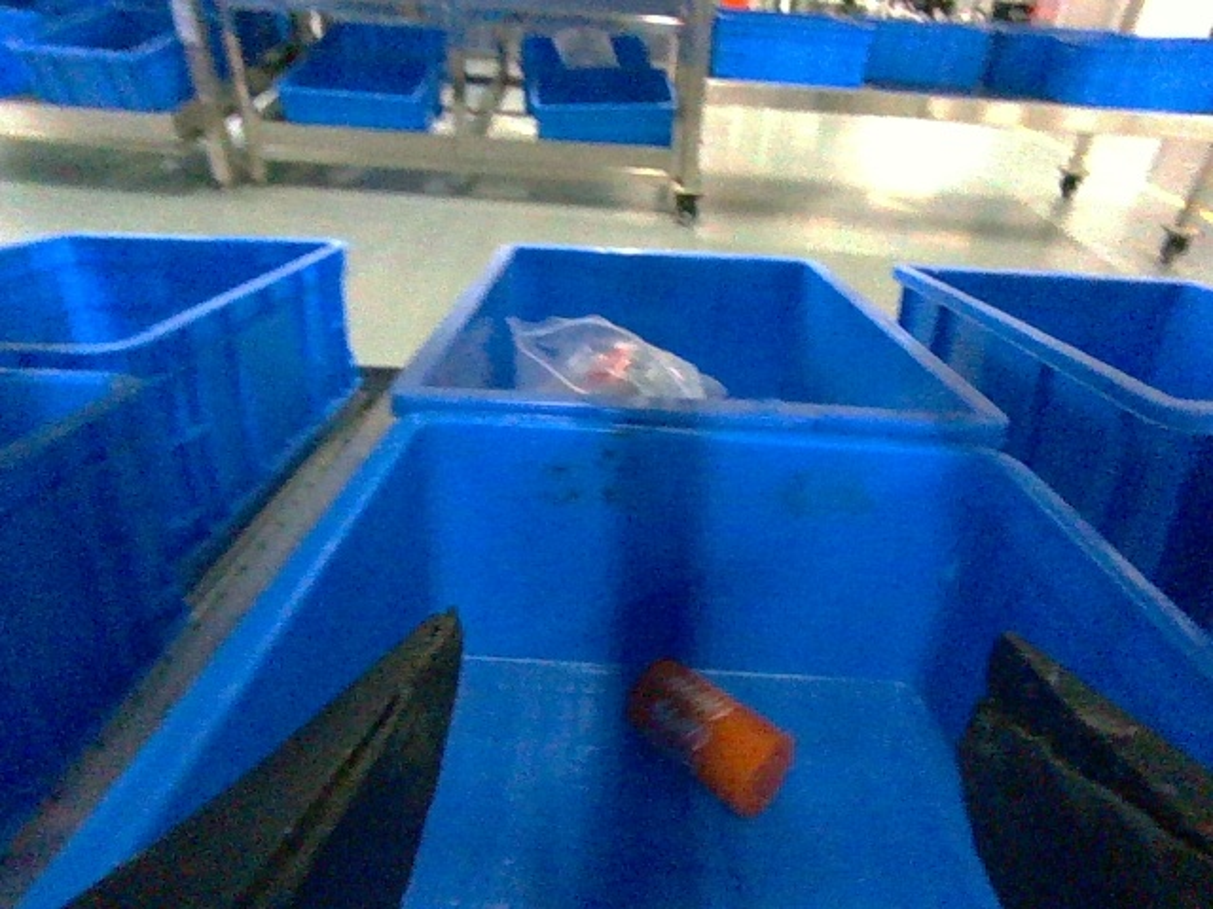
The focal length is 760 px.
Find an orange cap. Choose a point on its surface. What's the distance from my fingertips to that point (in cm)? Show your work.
Where the fingertips would meet: pixel (688, 644), depth ≈ 10.1 cm
Orange cap: pixel (715, 735), depth ≈ 38.1 cm
Forward = object depth − fingertip depth = 38.1 − 10.1 = 28.0 cm
Right of the fingertips ≈ 3.8 cm
Down from the fingertips ≈ 10.9 cm
Total distance = √(forward² + right² + down²) = √(28.0² + 3.8² + 10.9²) = 30.3 cm
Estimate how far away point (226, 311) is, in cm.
57.4
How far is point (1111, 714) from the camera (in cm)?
8.2
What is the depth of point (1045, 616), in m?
0.343
